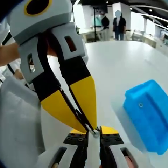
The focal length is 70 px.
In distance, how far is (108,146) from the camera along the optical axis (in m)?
0.049

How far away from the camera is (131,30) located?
2.000 m

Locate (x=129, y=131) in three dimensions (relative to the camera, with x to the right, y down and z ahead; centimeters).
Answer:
(10.3, 11.3, 12.4)

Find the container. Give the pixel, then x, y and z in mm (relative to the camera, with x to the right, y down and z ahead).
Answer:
(152, 115), at (189, 87, 124)

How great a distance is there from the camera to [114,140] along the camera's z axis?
56 millimetres

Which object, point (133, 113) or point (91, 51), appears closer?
point (133, 113)

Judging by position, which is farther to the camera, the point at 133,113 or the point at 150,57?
the point at 150,57

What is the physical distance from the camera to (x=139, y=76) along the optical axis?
0.241m

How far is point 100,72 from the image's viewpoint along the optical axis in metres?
0.287

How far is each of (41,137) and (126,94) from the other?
25.9 centimetres

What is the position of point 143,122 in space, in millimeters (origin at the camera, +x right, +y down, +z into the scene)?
(118, 77, 100)

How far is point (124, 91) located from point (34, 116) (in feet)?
1.040

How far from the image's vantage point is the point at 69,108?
0.205 ft

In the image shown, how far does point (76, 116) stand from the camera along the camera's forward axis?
0.066m

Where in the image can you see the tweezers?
(72, 103)

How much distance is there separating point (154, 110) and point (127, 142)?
0.409ft

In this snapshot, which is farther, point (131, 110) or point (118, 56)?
point (118, 56)

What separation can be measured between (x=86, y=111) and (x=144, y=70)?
35.2cm

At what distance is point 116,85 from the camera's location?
0.231 metres
